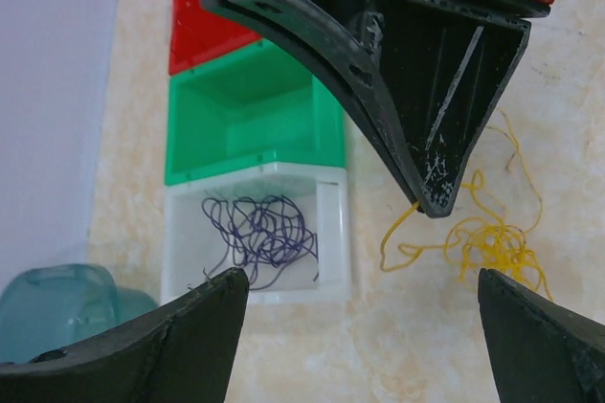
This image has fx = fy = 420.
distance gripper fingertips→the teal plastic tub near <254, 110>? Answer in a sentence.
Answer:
The separation between the fingertips and the teal plastic tub near <254, 110> measures 384 millimeters.
